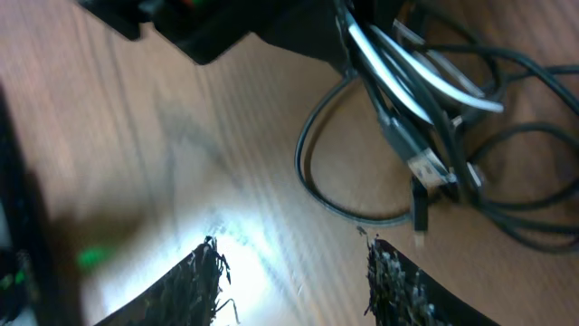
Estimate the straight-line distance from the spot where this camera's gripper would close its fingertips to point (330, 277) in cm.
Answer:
13.0

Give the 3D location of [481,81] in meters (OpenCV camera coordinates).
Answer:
(0.129, -0.053, 0.193)

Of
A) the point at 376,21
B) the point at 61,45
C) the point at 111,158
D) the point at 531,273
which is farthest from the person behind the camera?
the point at 61,45

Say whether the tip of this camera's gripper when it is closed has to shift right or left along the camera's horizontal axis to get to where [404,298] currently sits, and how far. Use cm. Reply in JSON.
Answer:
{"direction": "right", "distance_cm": 2.6}

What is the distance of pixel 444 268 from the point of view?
0.19 m

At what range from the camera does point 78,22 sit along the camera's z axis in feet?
0.95

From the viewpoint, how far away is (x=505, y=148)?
18.7 cm

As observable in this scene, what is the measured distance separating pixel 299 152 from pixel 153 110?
139mm

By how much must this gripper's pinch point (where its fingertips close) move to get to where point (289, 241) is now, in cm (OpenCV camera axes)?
(0.3, 2.5, 12.5)

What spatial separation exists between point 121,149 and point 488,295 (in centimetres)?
30.5

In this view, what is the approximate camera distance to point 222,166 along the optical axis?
238mm

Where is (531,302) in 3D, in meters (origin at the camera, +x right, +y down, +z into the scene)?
(0.150, 0.087, 0.178)

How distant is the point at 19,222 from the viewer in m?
0.27

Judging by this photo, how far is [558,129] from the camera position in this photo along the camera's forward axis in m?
0.18

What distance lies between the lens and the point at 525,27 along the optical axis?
0.19m

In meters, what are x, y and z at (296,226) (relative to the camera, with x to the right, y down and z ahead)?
(0.007, 0.049, 0.220)

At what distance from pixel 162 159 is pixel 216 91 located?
0.249ft

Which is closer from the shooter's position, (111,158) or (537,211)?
(537,211)

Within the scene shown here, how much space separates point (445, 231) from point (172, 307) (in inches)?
7.13

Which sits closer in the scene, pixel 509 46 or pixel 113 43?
pixel 509 46

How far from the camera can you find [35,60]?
30.0cm

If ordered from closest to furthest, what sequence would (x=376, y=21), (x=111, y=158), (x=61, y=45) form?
(x=376, y=21) → (x=111, y=158) → (x=61, y=45)

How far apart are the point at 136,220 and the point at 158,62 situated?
142mm

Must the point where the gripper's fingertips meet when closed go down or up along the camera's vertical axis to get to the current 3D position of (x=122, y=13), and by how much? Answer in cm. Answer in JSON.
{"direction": "up", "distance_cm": 6.5}

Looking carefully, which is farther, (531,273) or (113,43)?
(113,43)

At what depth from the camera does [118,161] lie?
0.27m

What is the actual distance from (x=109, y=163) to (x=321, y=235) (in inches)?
7.99
